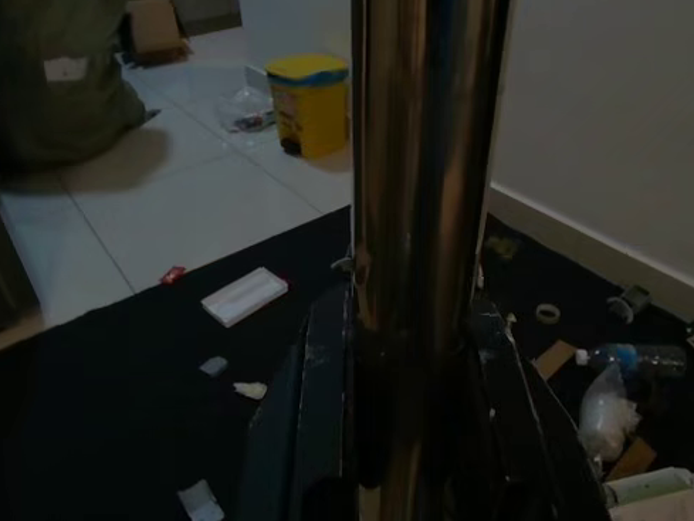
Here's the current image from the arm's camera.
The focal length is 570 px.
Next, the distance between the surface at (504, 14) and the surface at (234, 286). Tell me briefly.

Estimated: 115.4 centimeters.

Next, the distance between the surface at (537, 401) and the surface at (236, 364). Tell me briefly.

Estimated: 98.2 centimeters.

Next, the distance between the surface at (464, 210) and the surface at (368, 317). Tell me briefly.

Estimated: 2.0 centimeters.

